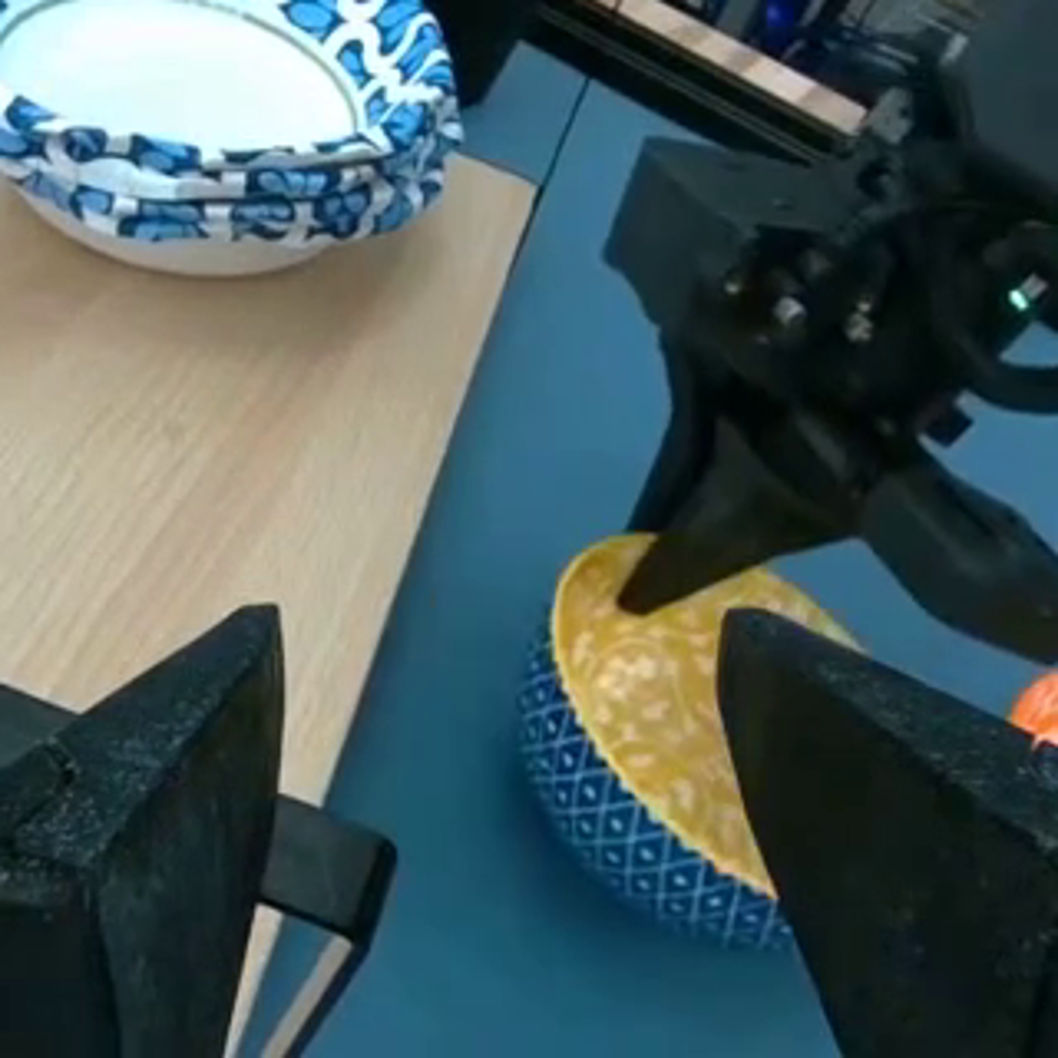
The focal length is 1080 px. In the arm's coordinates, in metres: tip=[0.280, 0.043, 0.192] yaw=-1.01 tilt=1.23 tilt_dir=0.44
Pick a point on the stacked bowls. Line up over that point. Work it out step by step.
Stacked bowls: pixel (206, 117)
Going straight down, the gripper lands: below the image
Offset right in the image ~ -0.060 m
Offset up in the image ~ 0.332 m
Image right, in the arm's axes = (cos(yaw), sin(yaw)) = (cos(-1.01), sin(-1.01)) = (0.532, -0.847)
Image up, in the arm's axes = (-sin(yaw), cos(yaw)) = (0.847, 0.532)
Move = offset right * image right + offset up * image up = -0.060 * (0.532, -0.847) + 0.332 * (0.847, 0.532) = (0.249, 0.227) m
Target = tip + move = (0.280, 0.043) + (0.249, 0.227) = (0.529, 0.270) m
Length of the move = sqrt(0.249**2 + 0.227**2) = 0.337 m
Lined up before moving (within 0.02 m)? 0.337 >= 0.02, so no
